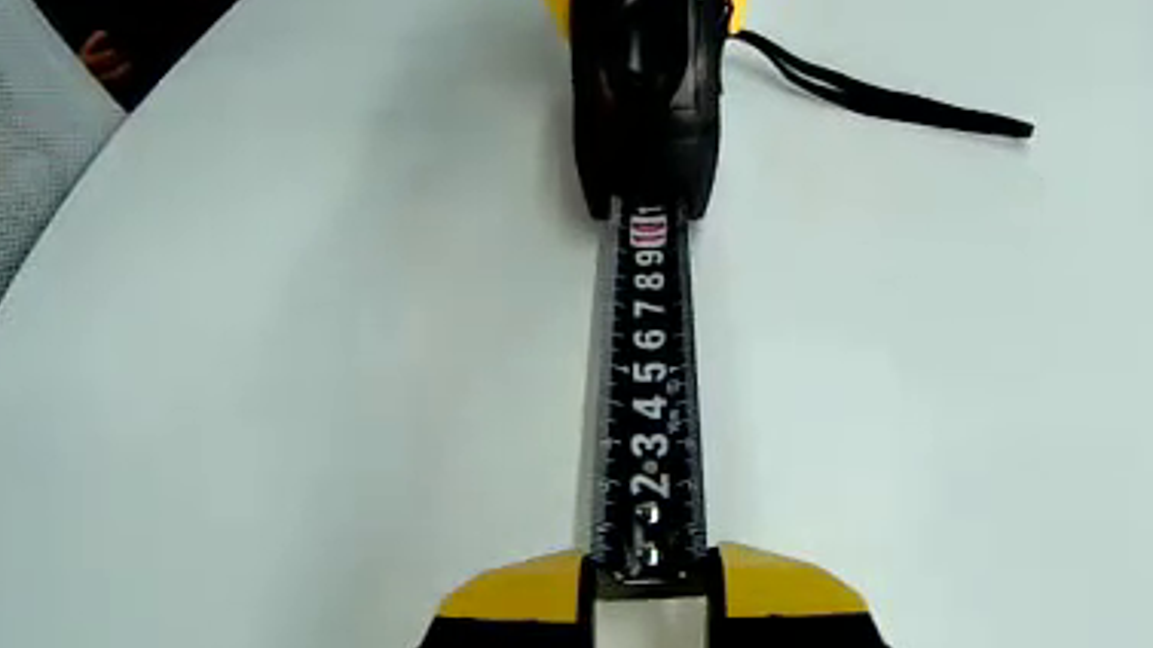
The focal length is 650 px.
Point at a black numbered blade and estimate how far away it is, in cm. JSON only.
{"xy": [652, 545], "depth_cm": 11.6}
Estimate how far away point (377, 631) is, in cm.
12.2
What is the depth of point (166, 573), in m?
0.123
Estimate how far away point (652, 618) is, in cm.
12.7
